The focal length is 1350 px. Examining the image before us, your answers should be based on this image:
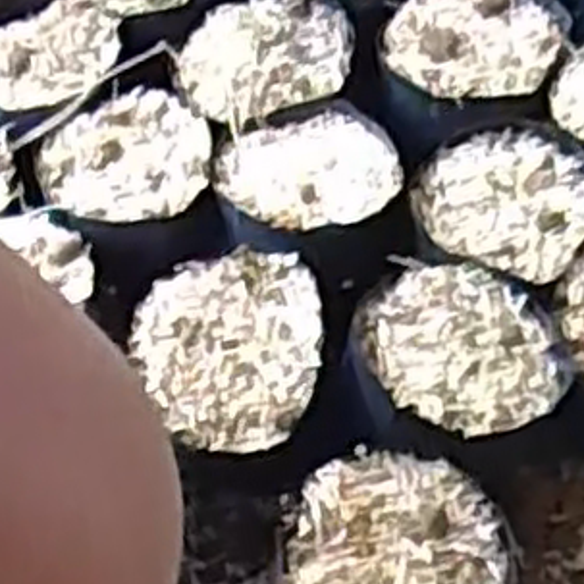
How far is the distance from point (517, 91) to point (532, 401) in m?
0.171

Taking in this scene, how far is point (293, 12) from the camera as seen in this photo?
72.8 centimetres

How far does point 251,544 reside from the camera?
26.17 inches

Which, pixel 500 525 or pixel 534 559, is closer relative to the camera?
pixel 500 525

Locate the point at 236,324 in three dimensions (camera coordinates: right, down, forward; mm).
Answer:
(-25, 14, 610)

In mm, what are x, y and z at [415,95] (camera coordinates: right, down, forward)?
(64, -102, 695)

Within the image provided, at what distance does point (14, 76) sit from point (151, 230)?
136mm

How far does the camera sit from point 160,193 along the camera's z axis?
0.663 m

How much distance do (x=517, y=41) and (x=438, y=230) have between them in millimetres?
124

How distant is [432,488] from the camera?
564 millimetres

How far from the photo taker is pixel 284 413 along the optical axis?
598mm

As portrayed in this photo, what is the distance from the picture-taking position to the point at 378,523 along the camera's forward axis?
1.832 feet

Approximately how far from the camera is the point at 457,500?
563 mm

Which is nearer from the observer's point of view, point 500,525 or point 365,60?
point 500,525

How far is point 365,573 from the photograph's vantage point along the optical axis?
552mm

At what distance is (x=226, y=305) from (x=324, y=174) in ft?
0.303

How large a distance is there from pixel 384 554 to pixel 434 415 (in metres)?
0.070

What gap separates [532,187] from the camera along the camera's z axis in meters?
0.666

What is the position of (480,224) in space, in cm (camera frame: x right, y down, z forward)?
(9.1, -3.3, 65.3)

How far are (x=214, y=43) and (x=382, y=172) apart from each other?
12.7 cm
